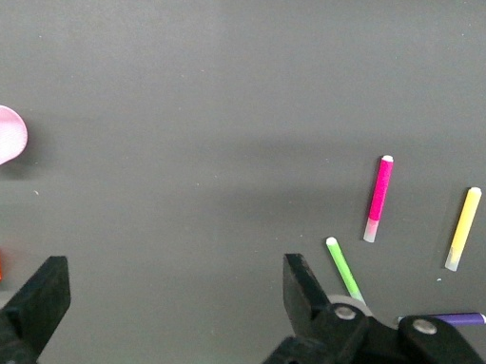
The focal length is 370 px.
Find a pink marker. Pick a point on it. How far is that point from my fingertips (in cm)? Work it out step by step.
Where the fingertips would meet: at (177, 279), depth ≈ 16.4 cm
Pink marker: at (386, 162), depth ≈ 51.9 cm
Forward = object depth - fingertip depth = 51.9 - 16.4 = 35.5 cm
Right of the fingertips ≈ 27.3 cm
Down from the fingertips ≈ -3.1 cm
Total distance = sqrt(forward^2 + right^2 + down^2) = sqrt(35.5^2 + 27.3^2 + (-3.1)^2) = 44.9 cm
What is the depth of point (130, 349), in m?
0.60
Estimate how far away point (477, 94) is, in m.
0.50
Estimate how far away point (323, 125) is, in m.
0.52
